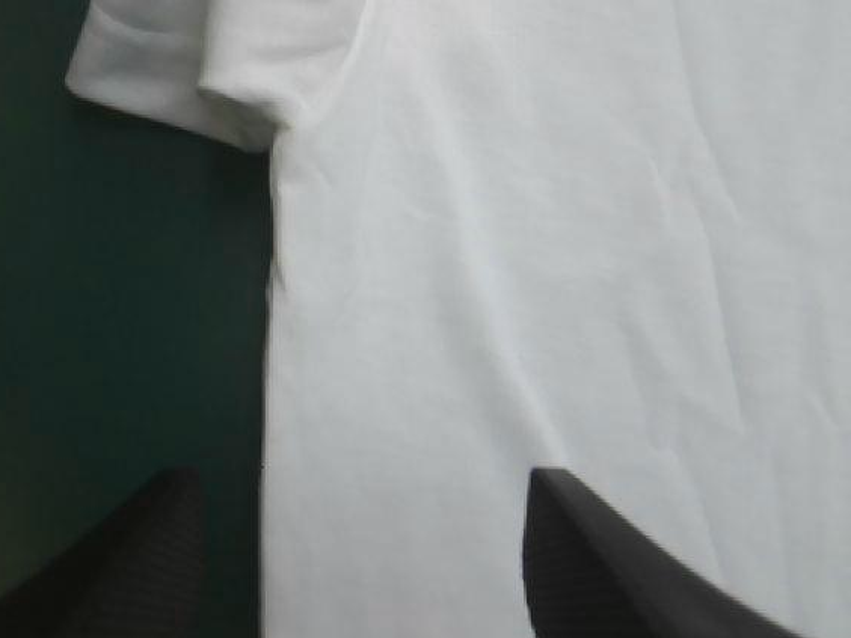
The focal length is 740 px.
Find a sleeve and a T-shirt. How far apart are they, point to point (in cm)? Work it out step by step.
Sleeve: at (228, 71), depth ≈ 18.7 cm
T-shirt: at (565, 214), depth ≈ 21.1 cm
Gap across the image ≈ 9.6 cm
Depth gap = 21.1 - 18.7 = 2.4 cm
Straight-line distance = √(gap across the image² + depth gap²) = √(9.6² + 2.4²) = 9.9 cm
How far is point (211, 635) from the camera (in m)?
0.179
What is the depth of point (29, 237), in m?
0.192
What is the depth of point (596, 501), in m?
0.103
